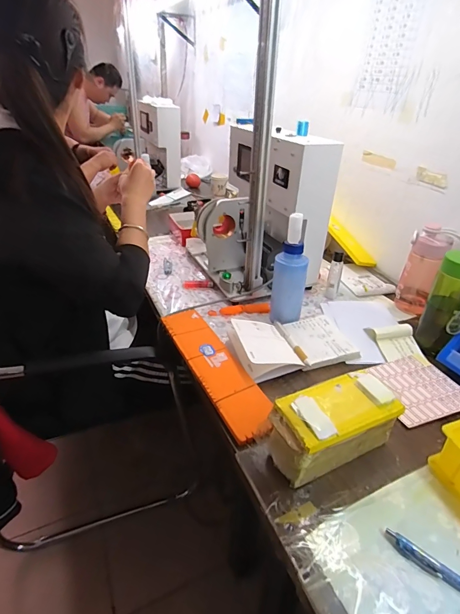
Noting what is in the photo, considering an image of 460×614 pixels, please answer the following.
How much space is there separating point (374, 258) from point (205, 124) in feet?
3.965

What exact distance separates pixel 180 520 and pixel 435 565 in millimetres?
813

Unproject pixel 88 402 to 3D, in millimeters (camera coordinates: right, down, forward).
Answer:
(-308, 207, 769)

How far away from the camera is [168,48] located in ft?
5.920

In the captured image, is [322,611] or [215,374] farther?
[215,374]

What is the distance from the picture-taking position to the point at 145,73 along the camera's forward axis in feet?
7.205

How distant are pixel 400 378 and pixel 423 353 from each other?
9.7 cm

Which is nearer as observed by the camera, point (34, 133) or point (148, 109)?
point (34, 133)

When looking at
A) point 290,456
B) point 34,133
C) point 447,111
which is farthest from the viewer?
point 447,111

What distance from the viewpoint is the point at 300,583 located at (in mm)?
362

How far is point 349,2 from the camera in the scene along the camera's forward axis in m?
0.870

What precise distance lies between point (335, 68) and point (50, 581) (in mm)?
1546

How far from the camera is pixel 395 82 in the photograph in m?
0.815

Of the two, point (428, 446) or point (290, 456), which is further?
point (428, 446)

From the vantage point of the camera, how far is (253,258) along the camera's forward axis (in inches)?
30.66

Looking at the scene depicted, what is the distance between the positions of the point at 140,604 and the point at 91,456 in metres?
0.402

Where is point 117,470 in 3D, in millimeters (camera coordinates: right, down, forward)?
(-339, 496, 1069)

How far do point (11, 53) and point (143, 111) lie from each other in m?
1.030

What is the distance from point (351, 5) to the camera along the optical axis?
867 millimetres

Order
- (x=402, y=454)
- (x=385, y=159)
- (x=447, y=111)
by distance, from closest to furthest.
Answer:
(x=402, y=454)
(x=447, y=111)
(x=385, y=159)

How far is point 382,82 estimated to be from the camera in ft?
2.766

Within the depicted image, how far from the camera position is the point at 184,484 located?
105.5 cm

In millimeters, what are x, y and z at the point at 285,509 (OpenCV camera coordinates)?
(67, 242, 422)
